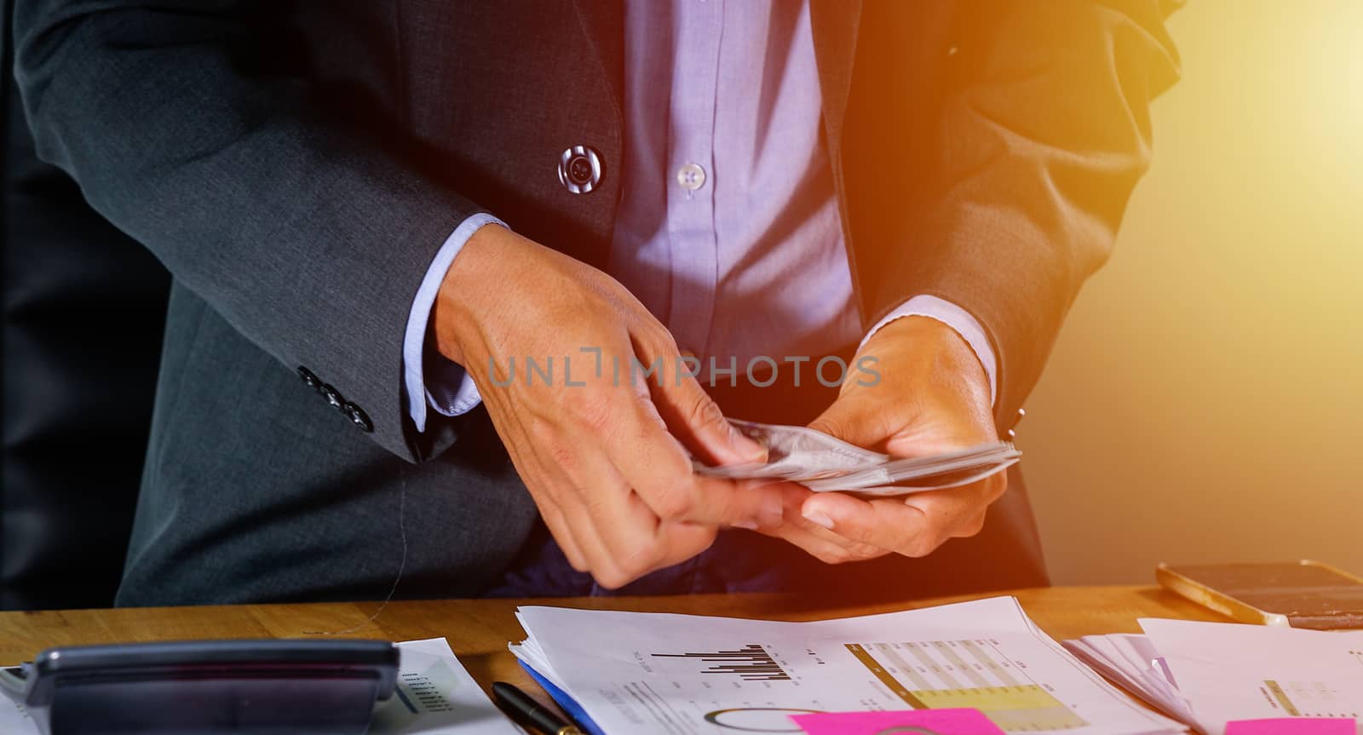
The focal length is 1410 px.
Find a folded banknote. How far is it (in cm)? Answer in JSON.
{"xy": [859, 462], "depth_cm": 63.5}
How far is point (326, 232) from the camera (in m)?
0.703
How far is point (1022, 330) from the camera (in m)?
0.866
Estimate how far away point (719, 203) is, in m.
0.867
